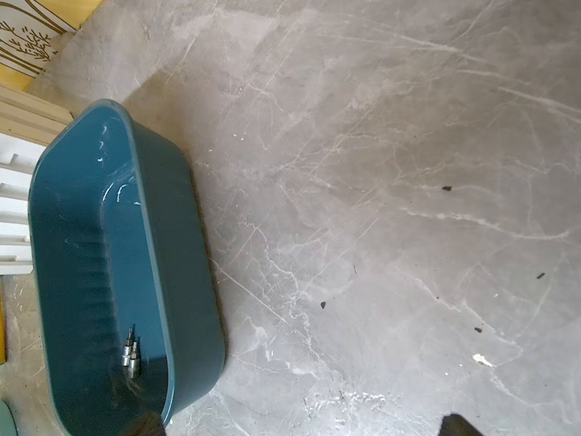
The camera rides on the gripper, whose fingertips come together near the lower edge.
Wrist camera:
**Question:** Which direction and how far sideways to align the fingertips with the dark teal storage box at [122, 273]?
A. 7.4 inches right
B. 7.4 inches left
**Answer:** B.

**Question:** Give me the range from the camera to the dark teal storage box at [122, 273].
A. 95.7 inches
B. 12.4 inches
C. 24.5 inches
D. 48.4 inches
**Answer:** B.

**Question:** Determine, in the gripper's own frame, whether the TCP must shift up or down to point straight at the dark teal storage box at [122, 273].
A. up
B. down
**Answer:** B.

